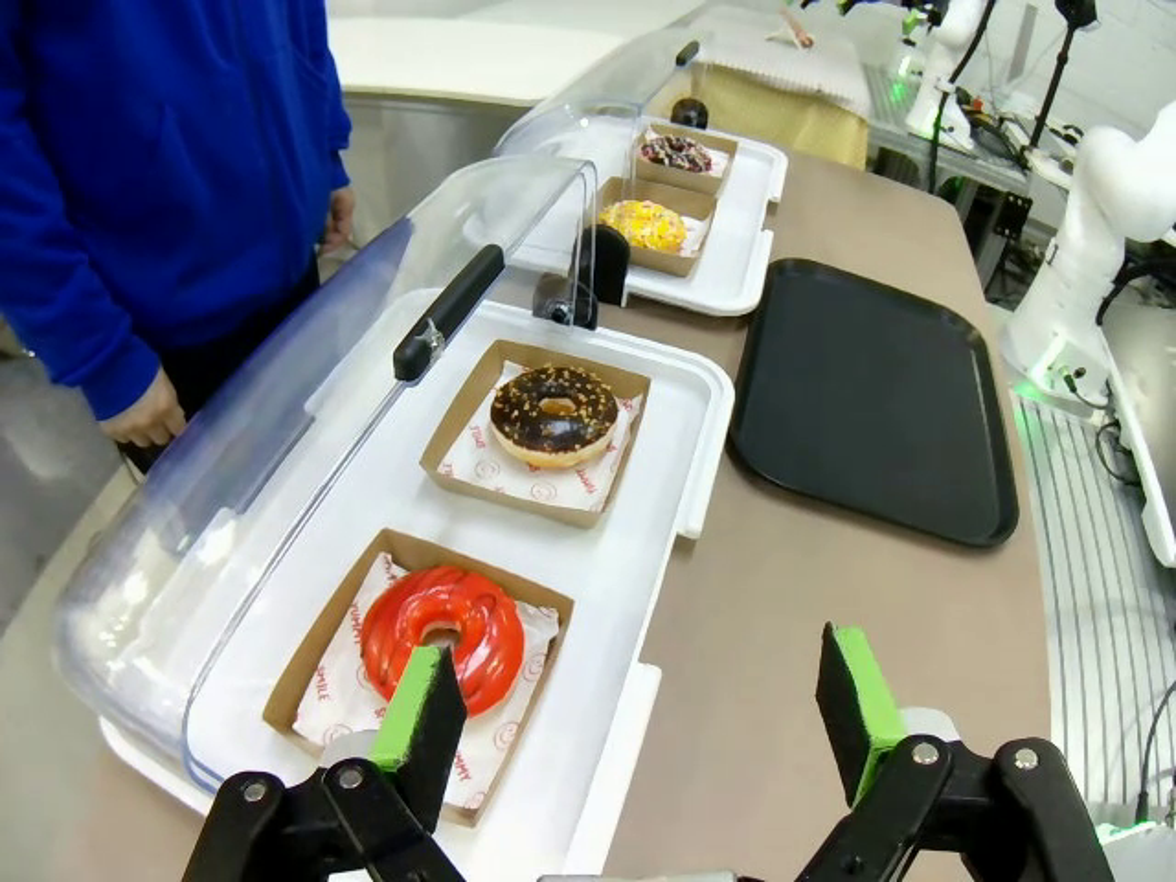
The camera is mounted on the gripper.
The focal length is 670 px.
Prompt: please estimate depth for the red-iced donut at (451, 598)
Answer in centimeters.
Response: 36.4 centimeters.

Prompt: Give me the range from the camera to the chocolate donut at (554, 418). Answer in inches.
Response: 19.1 inches.

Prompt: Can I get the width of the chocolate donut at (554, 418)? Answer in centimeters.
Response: 9.2 centimeters.

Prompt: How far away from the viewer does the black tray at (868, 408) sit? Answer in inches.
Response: 22.2 inches.

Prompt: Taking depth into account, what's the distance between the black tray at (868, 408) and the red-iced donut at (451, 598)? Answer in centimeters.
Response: 40.4 centimeters.

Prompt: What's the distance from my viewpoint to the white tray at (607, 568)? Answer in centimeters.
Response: 43.2 centimeters.

